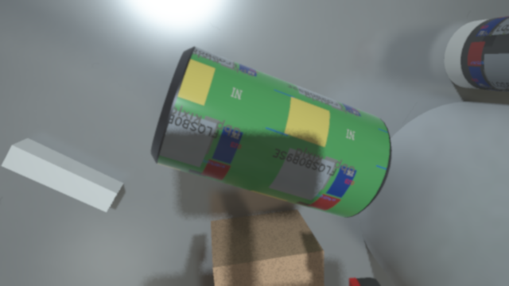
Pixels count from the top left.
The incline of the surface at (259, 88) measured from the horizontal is 49 deg.
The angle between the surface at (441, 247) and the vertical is 3 deg.
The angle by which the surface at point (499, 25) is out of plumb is 0 deg.
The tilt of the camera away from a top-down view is 17 deg.
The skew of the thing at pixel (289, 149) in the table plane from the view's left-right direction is 21 deg.
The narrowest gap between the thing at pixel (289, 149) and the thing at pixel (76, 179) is 3.9 centimeters.
